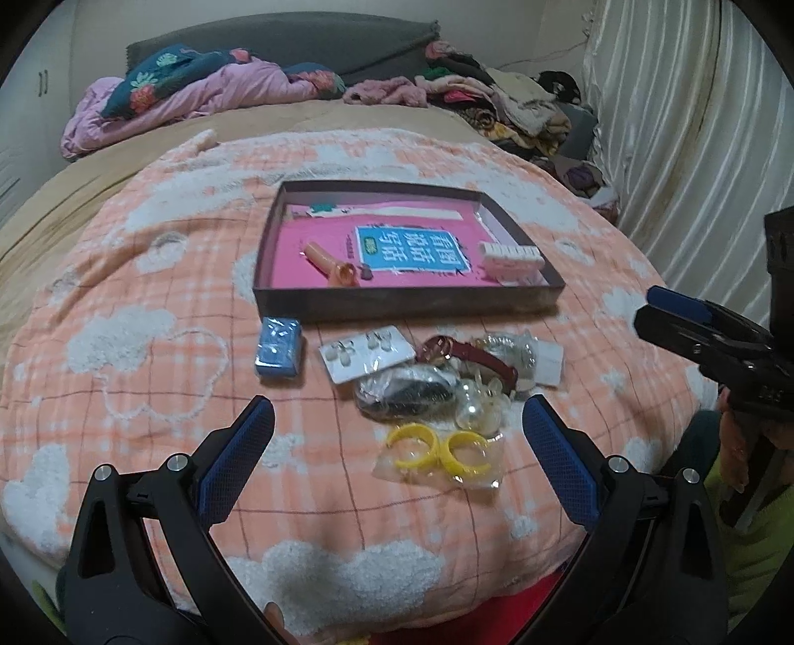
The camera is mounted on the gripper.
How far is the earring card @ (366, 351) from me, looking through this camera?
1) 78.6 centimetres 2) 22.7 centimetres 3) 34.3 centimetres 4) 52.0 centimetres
2

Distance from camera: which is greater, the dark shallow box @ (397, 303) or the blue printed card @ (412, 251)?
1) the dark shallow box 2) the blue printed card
2

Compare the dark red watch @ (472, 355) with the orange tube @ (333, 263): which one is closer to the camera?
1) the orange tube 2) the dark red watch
2

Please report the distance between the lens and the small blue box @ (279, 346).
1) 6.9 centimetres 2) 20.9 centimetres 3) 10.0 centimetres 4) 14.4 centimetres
2

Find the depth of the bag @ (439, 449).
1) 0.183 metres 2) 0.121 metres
1

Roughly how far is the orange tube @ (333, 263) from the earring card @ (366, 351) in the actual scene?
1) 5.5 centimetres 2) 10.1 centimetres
2

